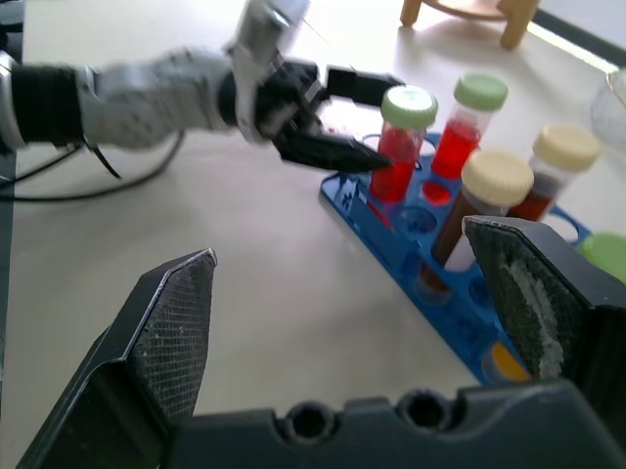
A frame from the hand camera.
Operator: pixel 32,320 further than 10 centimetres from cam
Write 1 for yes and 0 for no.
Robot: 1
Operator: pixel 368,192 further than 20 centimetres from cam
Write 1 for yes and 0 for no.
Robot: 1
Operator: pixel 49,277 further than 14 centimetres from cam
Write 1 for yes and 0 for no.
Robot: 1
Operator: pixel 128,321 further than 2.8 centimetres from cam
Write 1 for yes and 0 for no.
Robot: 1
